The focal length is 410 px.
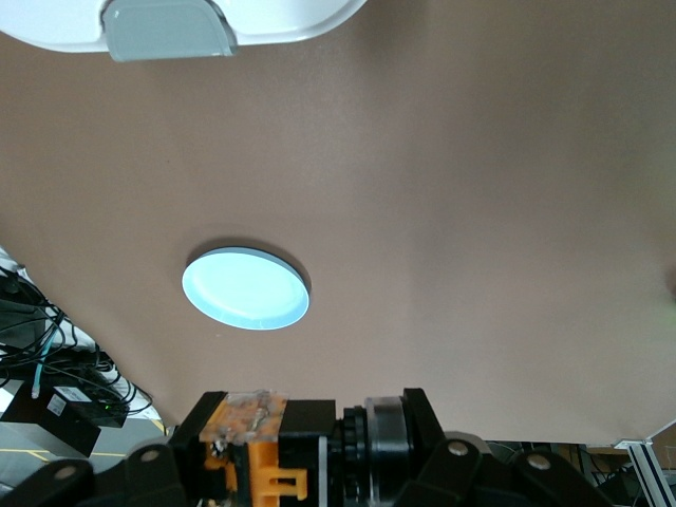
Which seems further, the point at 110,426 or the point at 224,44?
the point at 110,426

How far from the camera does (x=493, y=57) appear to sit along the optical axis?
1.147 ft

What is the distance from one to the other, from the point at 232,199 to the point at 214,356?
0.41 m

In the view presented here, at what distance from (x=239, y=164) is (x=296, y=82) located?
0.12 meters

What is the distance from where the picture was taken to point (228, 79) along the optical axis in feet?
1.25

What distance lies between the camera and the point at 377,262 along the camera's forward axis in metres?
0.55

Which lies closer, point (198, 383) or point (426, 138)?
point (426, 138)

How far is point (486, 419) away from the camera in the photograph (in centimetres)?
93.5

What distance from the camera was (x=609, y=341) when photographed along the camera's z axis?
66.2 centimetres

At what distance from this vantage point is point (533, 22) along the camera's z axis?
32.8 cm

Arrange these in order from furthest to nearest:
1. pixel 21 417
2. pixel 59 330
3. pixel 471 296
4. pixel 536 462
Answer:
1. pixel 21 417
2. pixel 59 330
3. pixel 471 296
4. pixel 536 462

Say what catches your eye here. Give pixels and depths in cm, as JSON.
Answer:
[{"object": "blue plate", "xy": [245, 288], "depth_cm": 61.5}, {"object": "switch", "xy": [259, 445], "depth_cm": 11.4}]

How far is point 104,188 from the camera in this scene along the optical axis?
492 millimetres

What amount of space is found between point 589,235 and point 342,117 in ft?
1.09

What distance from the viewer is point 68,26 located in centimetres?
20.6

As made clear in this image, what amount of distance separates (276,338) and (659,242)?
57.5 centimetres

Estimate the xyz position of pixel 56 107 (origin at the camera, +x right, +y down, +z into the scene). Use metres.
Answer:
(-0.291, -0.152, 0.415)

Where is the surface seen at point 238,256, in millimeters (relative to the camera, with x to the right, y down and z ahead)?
(-137, 1, 550)
